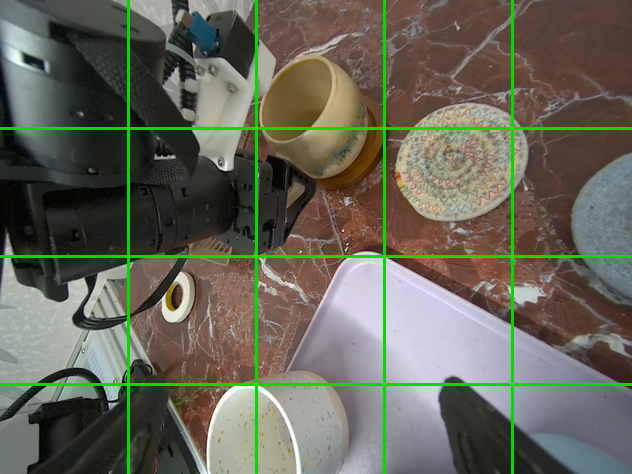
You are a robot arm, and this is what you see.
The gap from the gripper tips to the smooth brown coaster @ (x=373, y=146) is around 25 cm.
